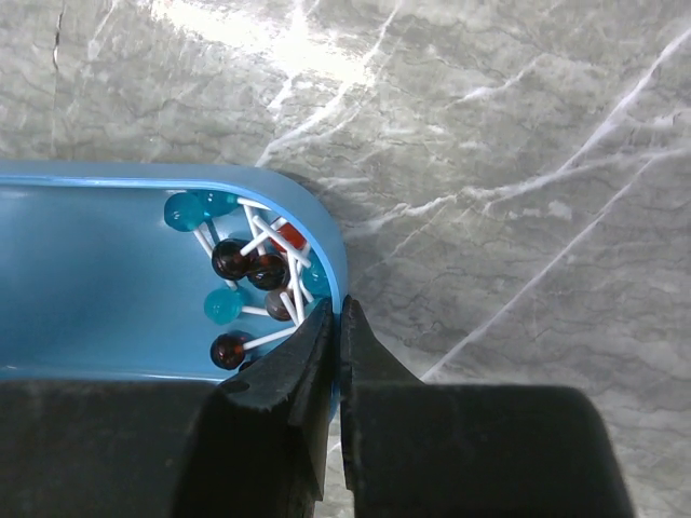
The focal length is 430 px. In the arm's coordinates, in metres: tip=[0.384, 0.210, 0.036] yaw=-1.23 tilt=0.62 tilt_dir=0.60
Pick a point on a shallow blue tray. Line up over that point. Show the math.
Shallow blue tray: pixel (104, 286)
Going straight down, the gripper lands at: (350, 287)
Offset right in the image ~ -0.107 m
Offset up in the image ~ -0.003 m
Image right, in the arm's axes = (cos(yaw), sin(yaw)) = (cos(-1.23), sin(-1.23)) = (0.334, -0.942)
Image up, in the arm's axes = (-sin(yaw), cos(yaw)) = (0.942, 0.334)
Move = offset right * image right + offset up * image up = -0.107 * (0.334, -0.942) + (-0.003) * (0.942, 0.334) = (-0.039, 0.100) m
New position = tip + move = (0.384, 0.210) + (-0.039, 0.100) = (0.345, 0.310) m
Distance to move = sqrt((-0.039)**2 + 0.100**2) = 0.107 m
Lined up before moving (within 0.02 m)? 0.107 >= 0.02, so no
